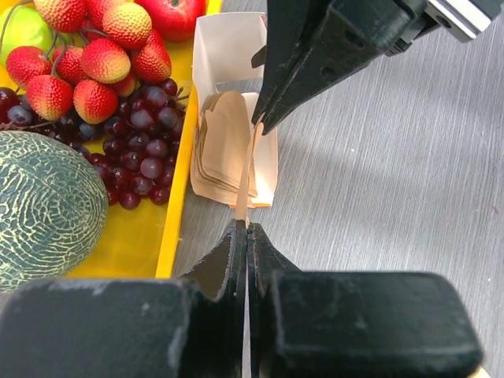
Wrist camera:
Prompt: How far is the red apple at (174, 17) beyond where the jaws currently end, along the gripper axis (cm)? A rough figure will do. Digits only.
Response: 26

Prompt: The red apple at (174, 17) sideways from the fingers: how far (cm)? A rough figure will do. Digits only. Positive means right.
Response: -8

